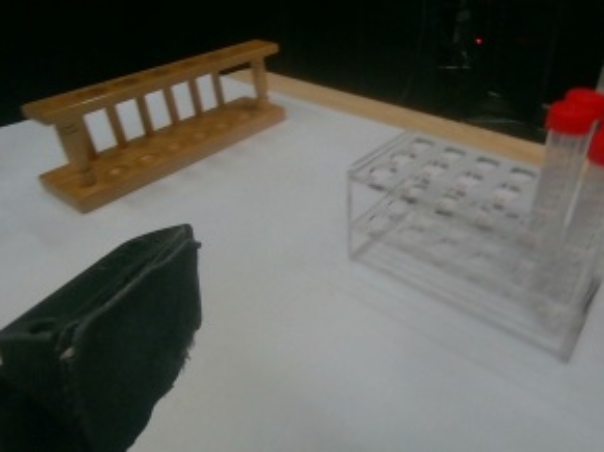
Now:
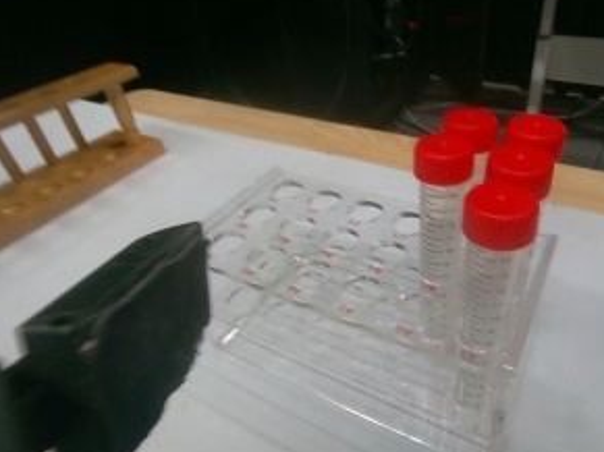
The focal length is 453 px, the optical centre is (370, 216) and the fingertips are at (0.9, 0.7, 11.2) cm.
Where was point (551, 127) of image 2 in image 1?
out of view
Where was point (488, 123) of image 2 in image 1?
[600, 100]
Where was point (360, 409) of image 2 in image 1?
[469, 307]
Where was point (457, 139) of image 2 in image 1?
[580, 106]
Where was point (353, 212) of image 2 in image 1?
[476, 164]
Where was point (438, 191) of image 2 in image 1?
[561, 143]
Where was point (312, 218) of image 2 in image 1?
[444, 165]
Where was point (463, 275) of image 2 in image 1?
[575, 200]
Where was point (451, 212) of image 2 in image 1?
[568, 158]
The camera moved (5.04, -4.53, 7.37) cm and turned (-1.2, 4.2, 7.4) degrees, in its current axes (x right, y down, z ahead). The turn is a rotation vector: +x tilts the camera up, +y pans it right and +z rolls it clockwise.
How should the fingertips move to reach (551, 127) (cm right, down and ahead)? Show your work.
In image 1: out of view, so can't triangulate
Depth ≈ 15.9 cm
Right of the camera = (x - centre x) * depth / focal length = (551 - 370) * 15.9 / 453 = 6.4 cm
Down from the camera = (y - centre y) * depth / focal length = (127 - 216) * 15.9 / 453 = -3.1 cm
From the fingertips = (right, down, depth) - fingertips = (6.4, -3.1, 15.9) - (0.9, 0.7, 11.2) = (5.5, -3.8, 4.7) cm
Would the fingertips close on that exact spot? no
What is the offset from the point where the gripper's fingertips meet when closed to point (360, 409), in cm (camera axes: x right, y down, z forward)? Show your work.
In image 1: (469, 307)
Lens distortion: small
Corrected for the turn = (469, 307) rotated by (1.2, -4.2, -7.4) degrees = (445, 285)
Shift in y = 285 - 409 = -124 px
Pixels from centre = 285 - 216 = 69 px
Depth = (focal length * move down - pixels from centre * move ahead) / shift = (453 * (-4.53) - 69 * 7.37) / (-124) = (-2052.09 - 508.53) / (-124) = -2560.62 / (-124) = 20.7 cm
Right of the camera = (x - centre x) * depth / focal length = (360 - 370) * 20.7 / 453 = -0.5 cm
Down from the camera = (y - centre y) * depth / focal length = (409 - 216) * 20.7 / 453 = 8.8 cm
From the fingertips = (right, down, depth) - fingertips = (-0.5, 8.8, 20.7) - (0.9, 0.7, 11.2) = (-1.4, 8.1, 9.5) cm
Would the fingertips close on that exact spot? no
